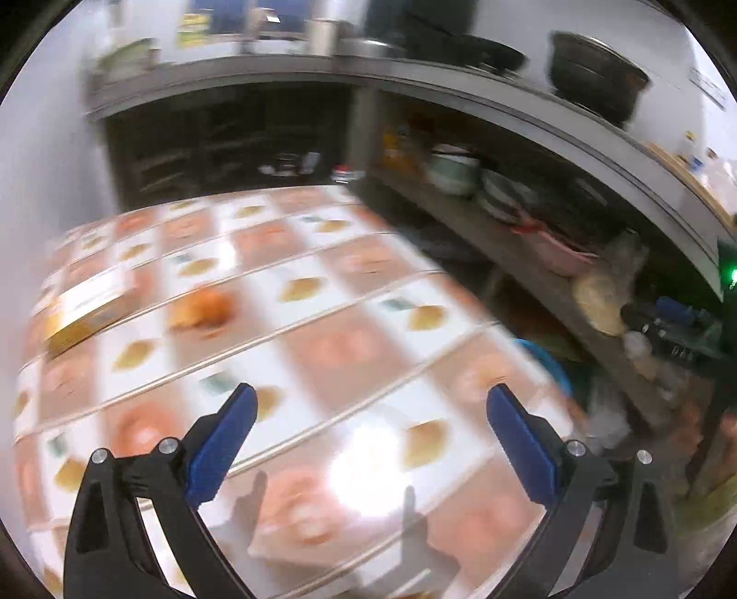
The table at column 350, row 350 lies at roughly 10.1 in from the camera.
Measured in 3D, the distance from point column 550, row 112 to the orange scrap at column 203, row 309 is 25.5 in.
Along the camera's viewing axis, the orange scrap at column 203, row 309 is 10.2 in out.
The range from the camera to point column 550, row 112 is 14.0 in.
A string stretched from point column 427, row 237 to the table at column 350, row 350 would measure 41.5 in.
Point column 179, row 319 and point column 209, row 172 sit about 48.3 in from each other.
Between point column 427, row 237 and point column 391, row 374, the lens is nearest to point column 391, row 374.
